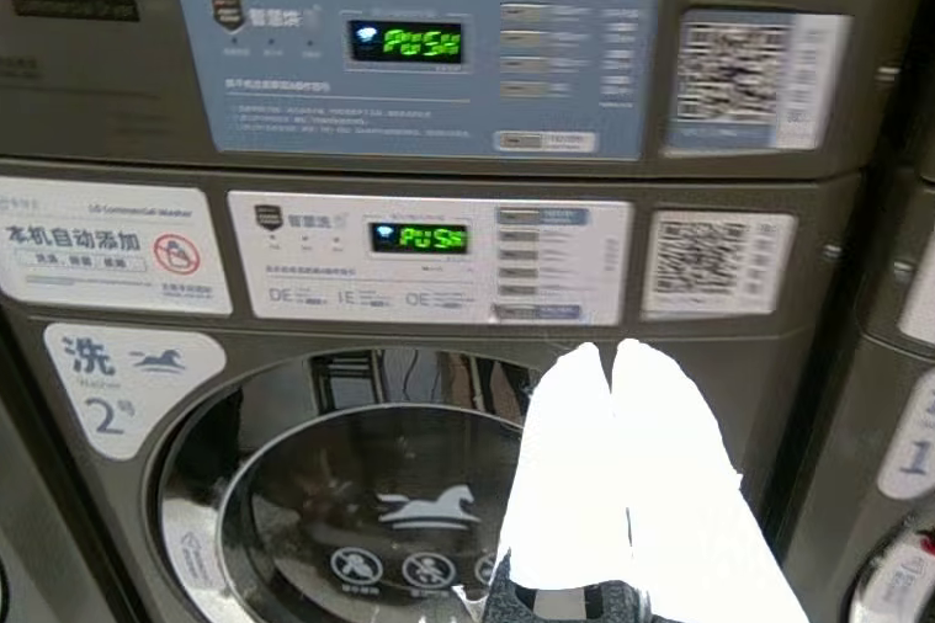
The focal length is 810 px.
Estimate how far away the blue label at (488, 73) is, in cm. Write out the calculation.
Physical size ≈ 27.8 cm
Edges: (196, 63), (646, 79)
Size in the image = sqrt((646 - 196)^2 + (79 - 63)^2) = 450 px
Distance from the camera = focal length * physical size / size in the image = 810 * 27.8 / 450 = 50.0 cm
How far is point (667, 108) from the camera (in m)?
0.519
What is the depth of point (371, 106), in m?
0.507
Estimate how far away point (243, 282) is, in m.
0.594
